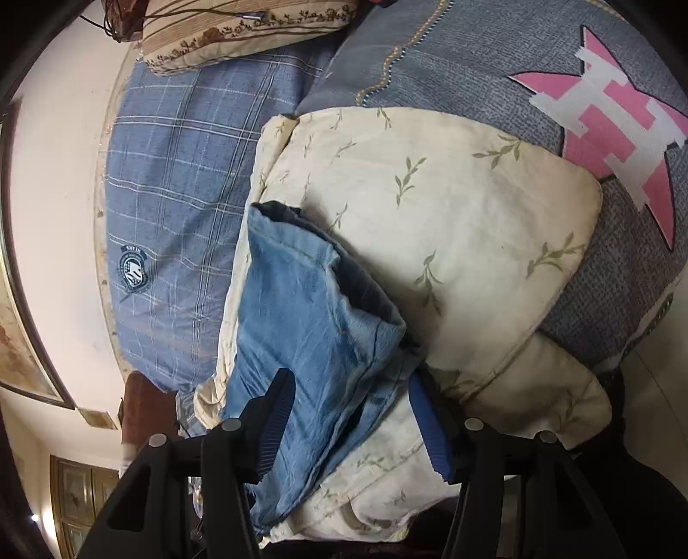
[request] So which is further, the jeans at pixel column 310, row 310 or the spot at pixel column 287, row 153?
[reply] The spot at pixel column 287, row 153
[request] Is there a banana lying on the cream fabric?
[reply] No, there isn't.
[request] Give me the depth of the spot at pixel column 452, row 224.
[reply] 9.6 centimeters
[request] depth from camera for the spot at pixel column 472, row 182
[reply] 8.8 centimeters
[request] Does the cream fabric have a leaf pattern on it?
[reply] Yes, the cream fabric is printed with small leafy sprigs.
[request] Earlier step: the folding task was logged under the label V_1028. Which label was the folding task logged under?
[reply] V_1028
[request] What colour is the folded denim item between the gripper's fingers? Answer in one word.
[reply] Blue
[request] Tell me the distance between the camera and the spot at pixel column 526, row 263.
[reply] 7.7 centimeters
